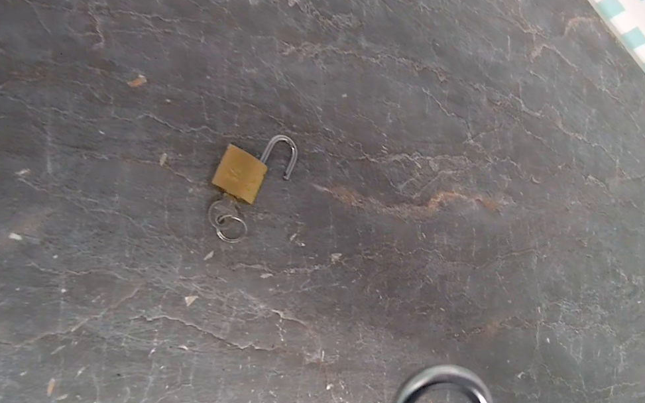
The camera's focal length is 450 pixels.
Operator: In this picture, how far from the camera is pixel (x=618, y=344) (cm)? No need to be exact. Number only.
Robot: 42
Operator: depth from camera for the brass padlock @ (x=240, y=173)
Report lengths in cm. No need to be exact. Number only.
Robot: 28
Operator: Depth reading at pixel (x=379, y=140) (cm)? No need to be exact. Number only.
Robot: 33
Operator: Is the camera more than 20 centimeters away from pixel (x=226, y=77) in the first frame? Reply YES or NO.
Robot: YES.
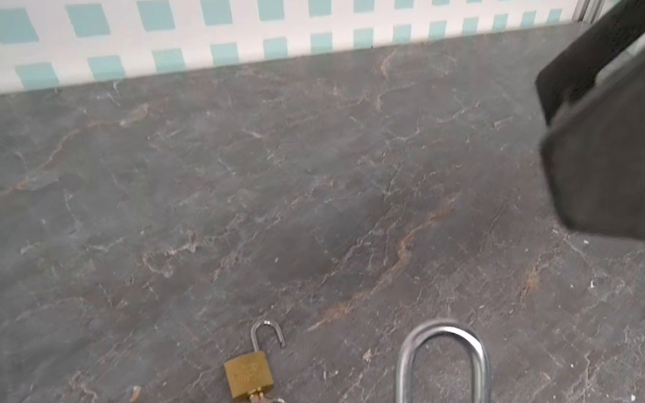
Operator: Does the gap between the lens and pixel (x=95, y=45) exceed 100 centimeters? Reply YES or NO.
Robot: NO.
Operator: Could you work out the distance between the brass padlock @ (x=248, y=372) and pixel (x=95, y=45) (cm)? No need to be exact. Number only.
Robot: 40
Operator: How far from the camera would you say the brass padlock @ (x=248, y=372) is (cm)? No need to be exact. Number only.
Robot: 29
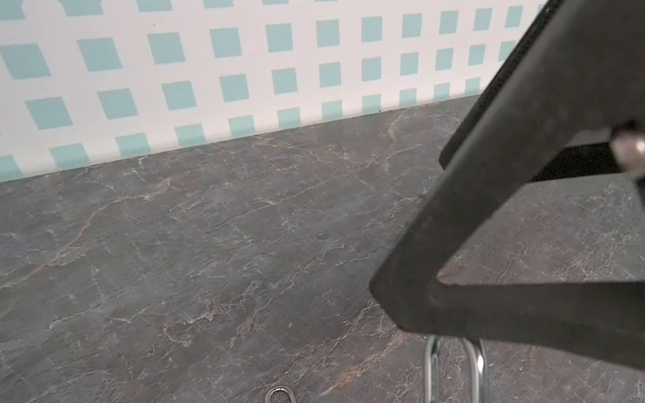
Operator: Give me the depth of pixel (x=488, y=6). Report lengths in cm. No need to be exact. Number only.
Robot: 64
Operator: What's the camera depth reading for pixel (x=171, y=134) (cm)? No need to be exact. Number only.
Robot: 60
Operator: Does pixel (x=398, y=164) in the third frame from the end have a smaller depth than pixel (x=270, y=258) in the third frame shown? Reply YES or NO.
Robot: YES.
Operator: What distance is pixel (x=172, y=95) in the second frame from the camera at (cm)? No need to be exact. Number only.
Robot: 51
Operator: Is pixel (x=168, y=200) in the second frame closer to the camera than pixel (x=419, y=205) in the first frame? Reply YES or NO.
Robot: NO.
